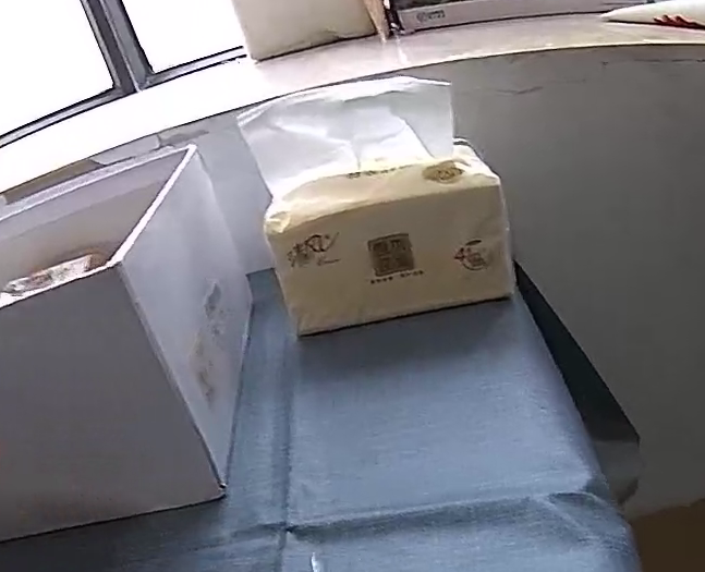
**Question:** Estimate depth: point (43, 130). Round it.
**Answer:** 97 centimeters

**Question:** Need to know how much deeper point (314, 38) is than point (45, 325). Round it.
**Answer:** 57 centimeters

**Question:** How far does point (599, 335) lie from the point of view of this shot? Round it.
**Answer:** 55 centimeters

**Question:** Between point (43, 130) and point (314, 38), how far is it? Round it.
**Answer:** 46 centimeters

**Question:** Which one's further back, point (145, 190) or point (162, 557)?
**Answer:** point (145, 190)

